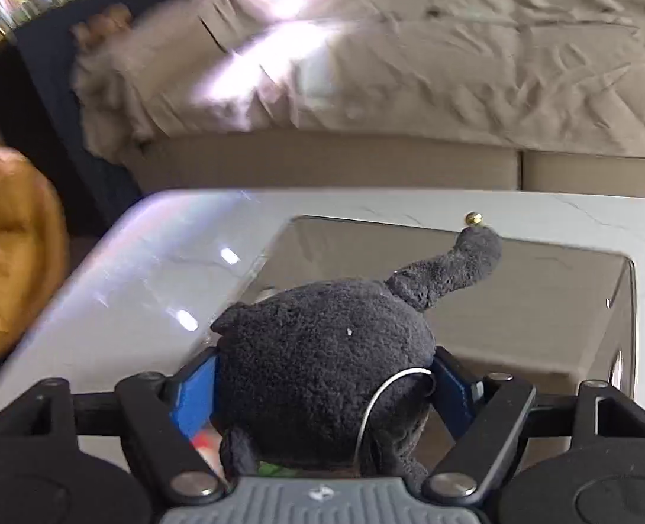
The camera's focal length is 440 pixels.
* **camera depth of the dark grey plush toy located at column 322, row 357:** 11.6 cm.
